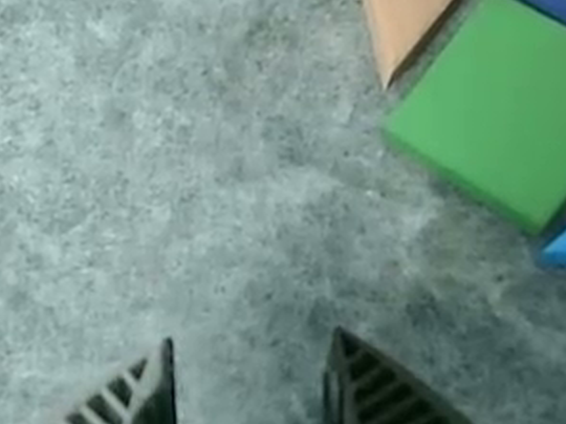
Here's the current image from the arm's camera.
Question: From this vantage point, how far off is the green square @ x=521, y=106?
A) 150 mm B) 215 mm
Answer: A

Question: What's the depth to the point at x=542, y=90?
A) 676 mm B) 150 mm C) 319 mm D) 71 mm
Answer: B

Question: I want to know how far the point at x=297, y=48 is from the camera.
A) 172 mm B) 306 mm
Answer: A

Question: Which of the point at x=194, y=18 and the point at x=440, y=350 is at the greater distance from the camera?
A) the point at x=194, y=18 B) the point at x=440, y=350
Answer: A

Question: Could you estimate how far the point at x=190, y=413 is from the camera?
A) 156 mm B) 72 mm
Answer: A

Question: Guess how far the point at x=387, y=191 is from the lens.
A) 160 mm B) 1700 mm C) 774 mm D) 352 mm
Answer: A

Question: Camera-to-point at x=144, y=27 range?
A) 178 mm B) 310 mm
Answer: A

